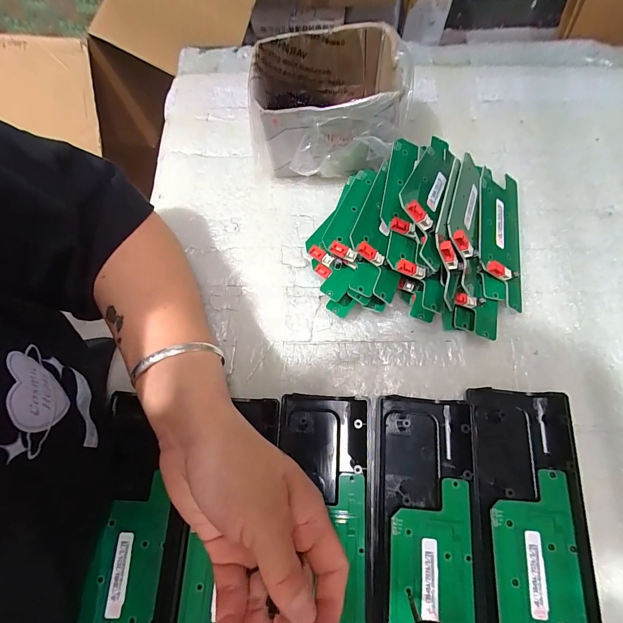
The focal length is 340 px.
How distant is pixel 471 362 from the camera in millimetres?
281

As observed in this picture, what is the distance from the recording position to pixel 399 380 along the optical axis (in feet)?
0.907

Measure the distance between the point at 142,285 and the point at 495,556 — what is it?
0.300 metres

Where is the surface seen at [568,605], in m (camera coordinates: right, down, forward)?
(0.167, 0.191, 0.220)

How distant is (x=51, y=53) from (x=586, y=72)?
31.10 inches

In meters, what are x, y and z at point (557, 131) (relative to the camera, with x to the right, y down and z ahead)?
(0.257, -0.188, 0.354)

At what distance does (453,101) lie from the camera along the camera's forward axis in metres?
0.368

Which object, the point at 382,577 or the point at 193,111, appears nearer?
the point at 382,577

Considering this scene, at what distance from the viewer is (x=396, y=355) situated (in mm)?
283

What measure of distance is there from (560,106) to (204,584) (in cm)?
54.1

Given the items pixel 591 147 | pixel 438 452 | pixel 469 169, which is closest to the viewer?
pixel 438 452

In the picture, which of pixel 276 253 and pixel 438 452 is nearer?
pixel 438 452

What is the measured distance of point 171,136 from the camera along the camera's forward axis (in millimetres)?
352

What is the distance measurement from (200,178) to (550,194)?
34.7 centimetres

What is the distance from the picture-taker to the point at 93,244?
0.226 m

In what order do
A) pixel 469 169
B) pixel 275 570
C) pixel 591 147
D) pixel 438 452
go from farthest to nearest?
pixel 591 147
pixel 469 169
pixel 438 452
pixel 275 570

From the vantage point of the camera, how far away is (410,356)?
28.3 cm

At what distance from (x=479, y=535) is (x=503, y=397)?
0.324 ft

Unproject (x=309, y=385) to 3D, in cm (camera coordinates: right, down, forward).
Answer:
(-0.1, 6.1, 27.8)

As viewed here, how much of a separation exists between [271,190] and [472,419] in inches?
10.64

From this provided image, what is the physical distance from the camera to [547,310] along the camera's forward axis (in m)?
0.291

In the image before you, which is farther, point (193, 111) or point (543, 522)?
point (193, 111)

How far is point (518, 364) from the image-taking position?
0.279 metres
